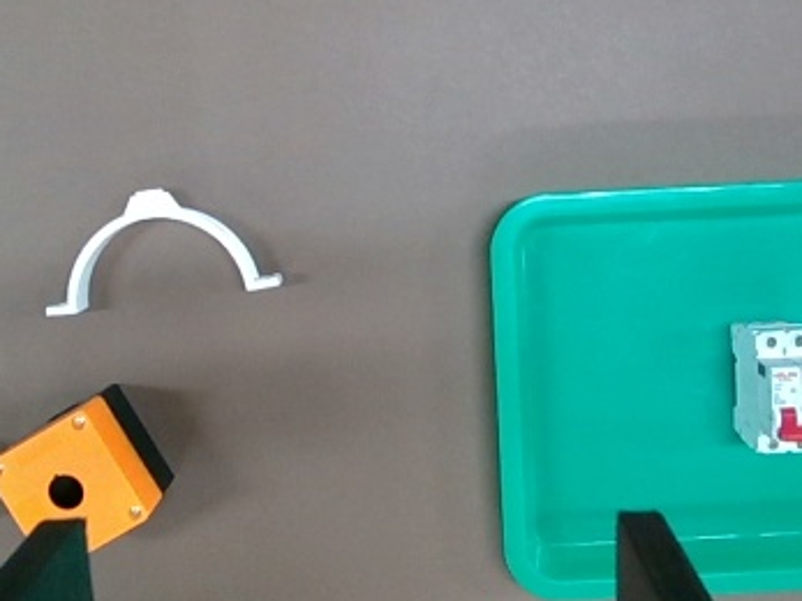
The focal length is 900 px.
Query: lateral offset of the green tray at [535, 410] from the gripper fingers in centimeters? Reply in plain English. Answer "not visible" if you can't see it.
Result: Roughly 9.6 cm right.
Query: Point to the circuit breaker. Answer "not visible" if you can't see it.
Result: [780, 387]
